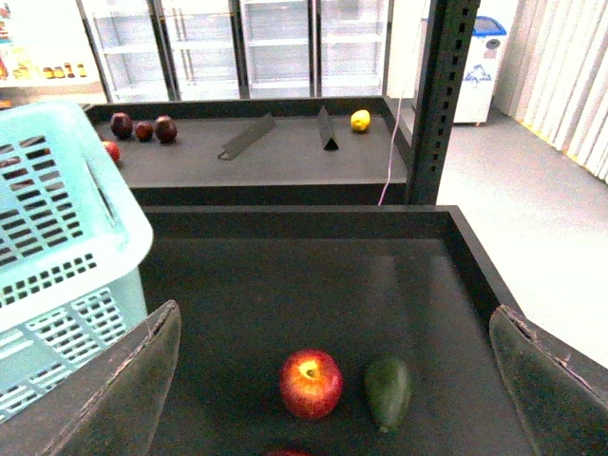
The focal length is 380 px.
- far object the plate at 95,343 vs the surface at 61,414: Plate not visible.
